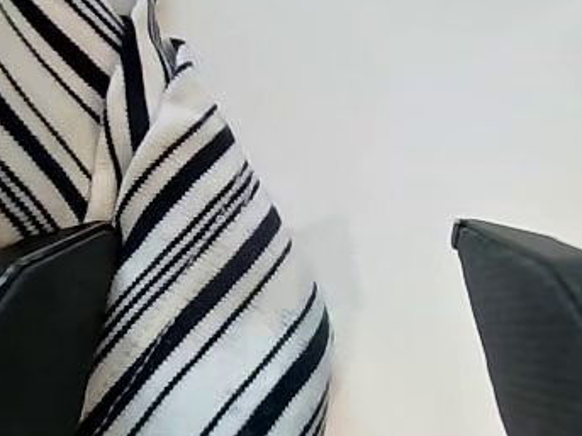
- For this image, determine the depth of pixel [128, 375].
a: 0.10 meters
b: 0.05 meters
- a
- Which one's nearer, pixel [496, 299] or pixel [282, 341]?
a: pixel [496, 299]
b: pixel [282, 341]
- a
- Distance of pixel [78, 336] from camera < 0.047 meters?
a: Yes
b: No
- b
- Need the farther of pixel [172, 156] and pixel [94, 233] from the camera.
a: pixel [94, 233]
b: pixel [172, 156]
- b
- How far into the scene is pixel [46, 195], counting from the camera?
a: 0.10 meters
b: 0.05 meters
c: 0.21 meters
- a
